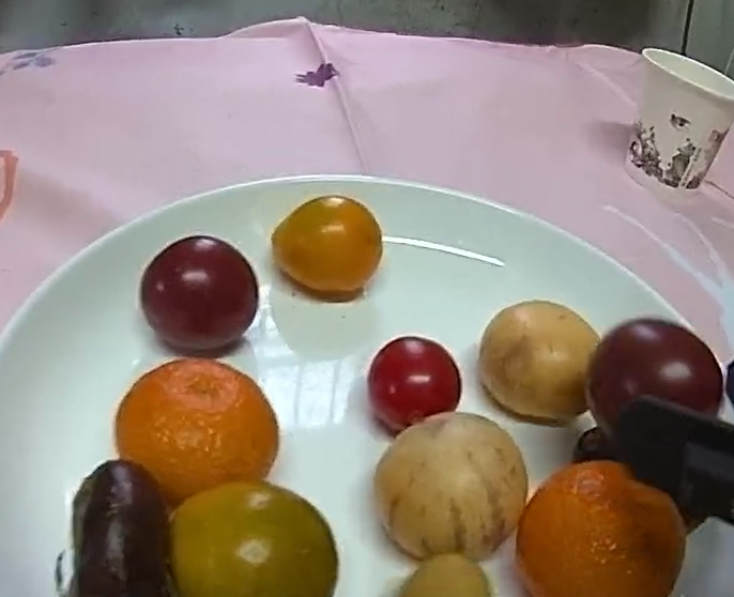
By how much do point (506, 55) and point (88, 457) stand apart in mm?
485

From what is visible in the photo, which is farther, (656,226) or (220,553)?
(656,226)

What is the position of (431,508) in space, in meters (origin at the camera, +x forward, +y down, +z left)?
(0.158, 0.052, -0.017)

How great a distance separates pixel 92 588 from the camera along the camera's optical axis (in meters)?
0.122

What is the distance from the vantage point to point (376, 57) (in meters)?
0.481

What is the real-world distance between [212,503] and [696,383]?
12.7 centimetres

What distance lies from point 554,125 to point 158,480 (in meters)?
0.375

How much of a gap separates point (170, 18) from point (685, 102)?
764 millimetres

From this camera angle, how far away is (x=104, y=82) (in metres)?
0.415

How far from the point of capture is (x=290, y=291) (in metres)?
0.260

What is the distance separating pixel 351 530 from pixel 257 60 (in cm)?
37.8

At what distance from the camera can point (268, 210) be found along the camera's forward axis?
271 millimetres

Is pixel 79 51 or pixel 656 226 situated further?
pixel 79 51

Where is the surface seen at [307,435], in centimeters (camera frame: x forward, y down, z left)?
(20.6, 4.4, 1.9)

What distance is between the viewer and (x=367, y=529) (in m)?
0.182

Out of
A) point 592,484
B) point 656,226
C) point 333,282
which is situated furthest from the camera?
point 656,226

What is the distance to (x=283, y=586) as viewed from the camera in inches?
5.32

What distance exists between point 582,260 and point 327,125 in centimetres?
17.8

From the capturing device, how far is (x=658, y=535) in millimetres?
148

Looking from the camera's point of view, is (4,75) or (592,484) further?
(4,75)

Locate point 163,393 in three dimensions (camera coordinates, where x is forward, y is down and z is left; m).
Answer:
(0.165, 0.024, 0.053)

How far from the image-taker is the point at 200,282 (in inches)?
8.39

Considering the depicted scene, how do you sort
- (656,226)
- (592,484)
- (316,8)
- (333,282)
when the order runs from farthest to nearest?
(316,8), (656,226), (333,282), (592,484)
